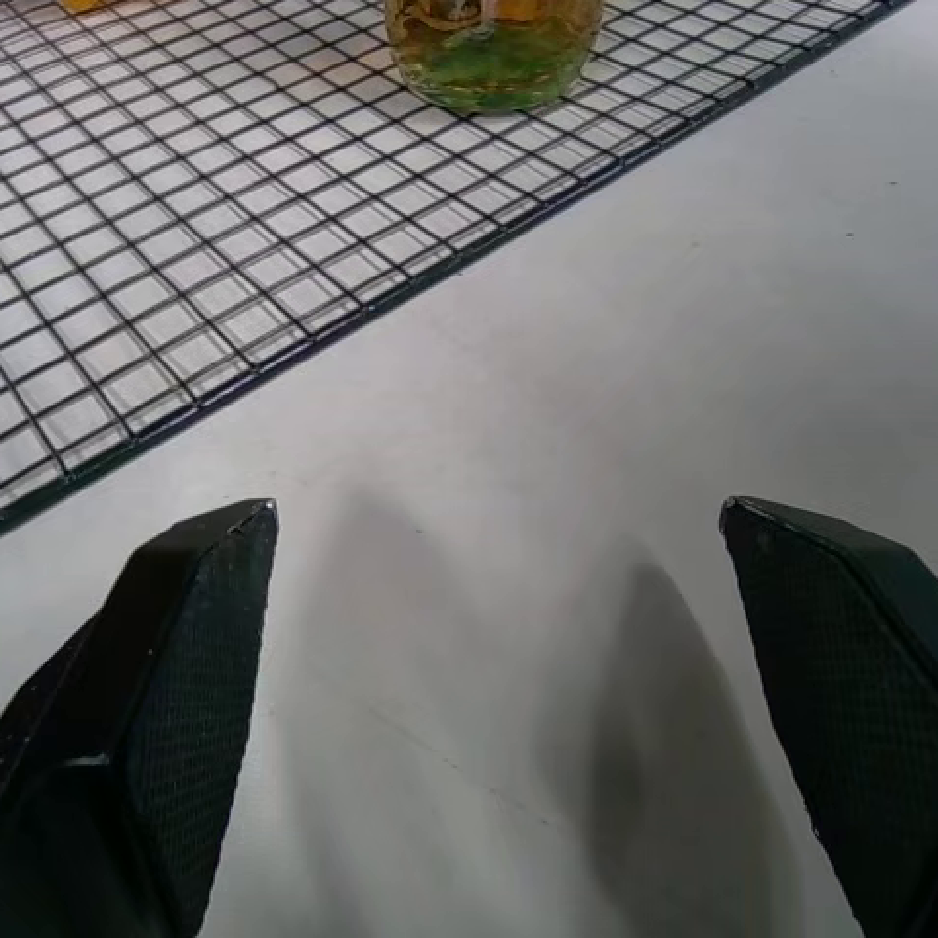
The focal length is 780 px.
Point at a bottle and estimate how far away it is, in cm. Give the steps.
Position in the image: (468, 53)
Opposite edges: (395, 55), (587, 55)
Size in the image = 587 - 395 = 192 px
Real size ~ 4.8 cm
Distance = focal length * real size / size in the image = 780 * 4.8 / 192 = 19.5 cm
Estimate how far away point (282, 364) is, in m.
0.14
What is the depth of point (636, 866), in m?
0.09
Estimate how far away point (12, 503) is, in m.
0.13
